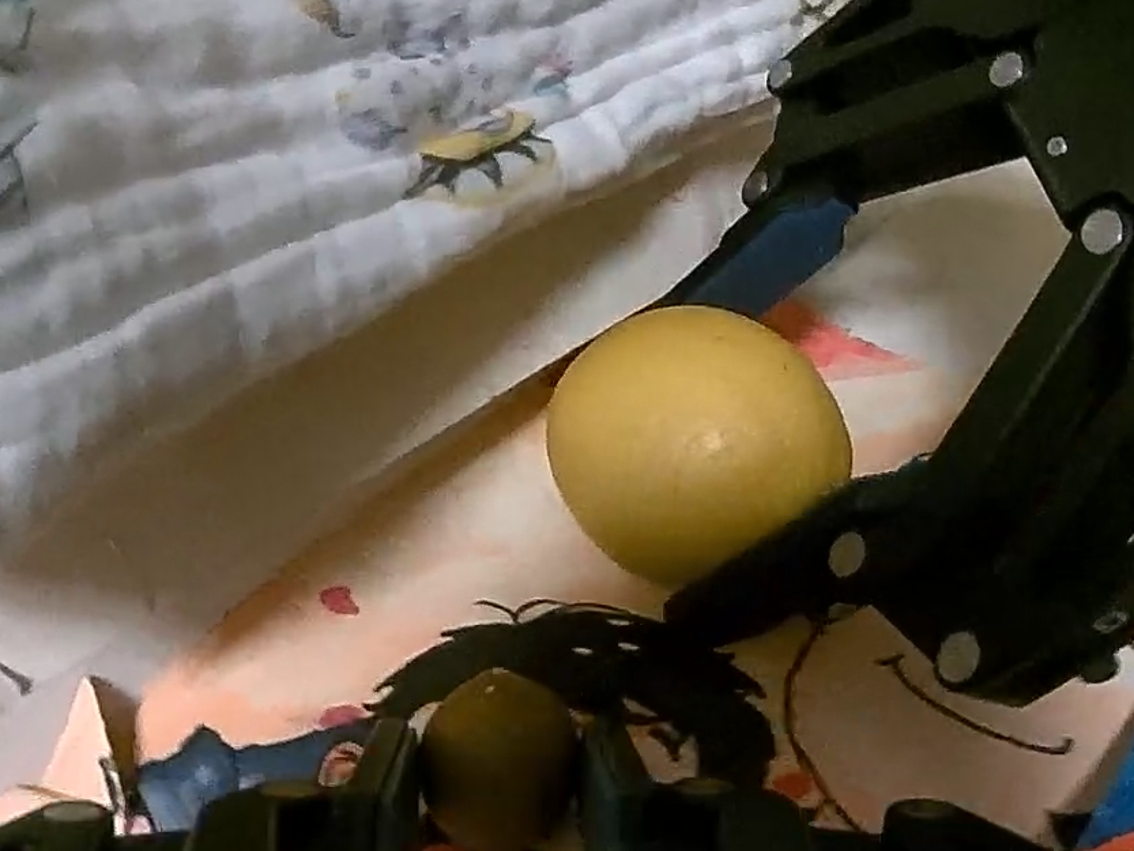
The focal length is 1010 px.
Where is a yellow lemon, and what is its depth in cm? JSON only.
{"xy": [694, 433], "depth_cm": 17.3}
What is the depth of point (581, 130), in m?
0.18
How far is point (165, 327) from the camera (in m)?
0.11
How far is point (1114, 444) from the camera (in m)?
0.11
